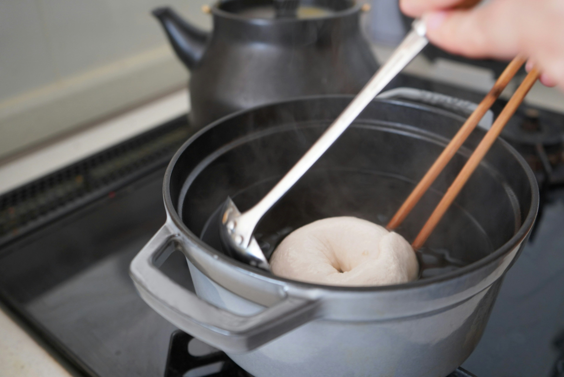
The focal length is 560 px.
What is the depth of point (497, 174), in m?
0.39
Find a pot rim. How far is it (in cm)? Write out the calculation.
Pixel: (354, 289)
Opposite edges: (165, 199), (529, 230)
Size in the image = √((529 - 165)² + (230 - 199)²) = 365 px
Real size ≈ 18.9 cm
Depth = focal length · real size / size in the image = 560 · 18.9 / 365 = 29.0 cm
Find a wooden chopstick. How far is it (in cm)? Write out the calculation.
Pixel: (477, 157)
Opposite edges: (414, 248), (536, 69)
Size in the image = √((536 - 414)² + (248 - 69)²) = 217 px
Real size ≈ 14.6 cm
Depth = focal length · real size / size in the image = 560 · 14.6 / 217 = 37.7 cm
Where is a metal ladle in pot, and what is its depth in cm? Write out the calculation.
Pixel: (250, 219)
Opposite edges: (228, 252), (424, 23)
Size in the image = √((424 - 228)² + (252 - 23)²) = 301 px
Real size ≈ 19.1 cm
Depth = focal length · real size / size in the image = 560 · 19.1 / 301 = 35.5 cm
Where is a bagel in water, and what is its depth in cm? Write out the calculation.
Pixel: (344, 254)
Opposite edges: (275, 251), (416, 257)
Size in the image = √((416 - 275)² + (257 - 251)²) = 141 px
Real size ≈ 9.7 cm
Depth = focal length · real size / size in the image = 560 · 9.7 / 141 = 38.5 cm
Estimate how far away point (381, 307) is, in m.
0.28
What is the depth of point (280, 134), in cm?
44.8
